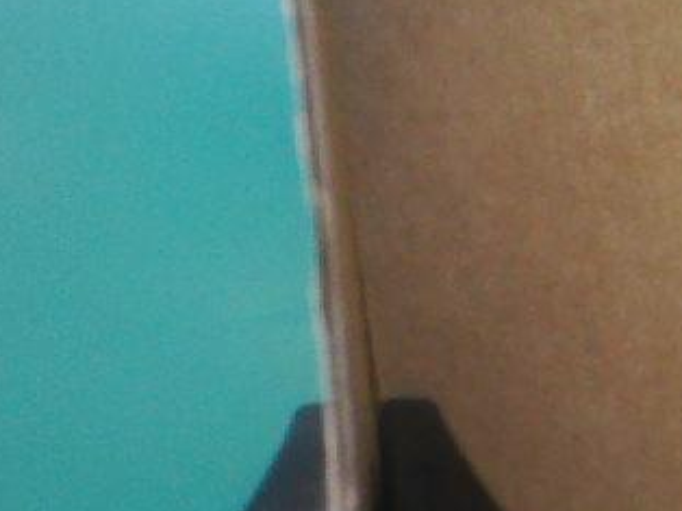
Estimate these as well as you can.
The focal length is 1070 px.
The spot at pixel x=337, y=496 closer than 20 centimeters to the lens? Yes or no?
yes

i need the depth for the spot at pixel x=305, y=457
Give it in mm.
103 millimeters

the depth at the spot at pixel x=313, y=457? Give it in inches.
4.0 inches

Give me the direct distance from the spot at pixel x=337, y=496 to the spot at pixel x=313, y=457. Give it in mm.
8 millimeters

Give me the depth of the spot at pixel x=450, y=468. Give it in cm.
10.0 centimeters

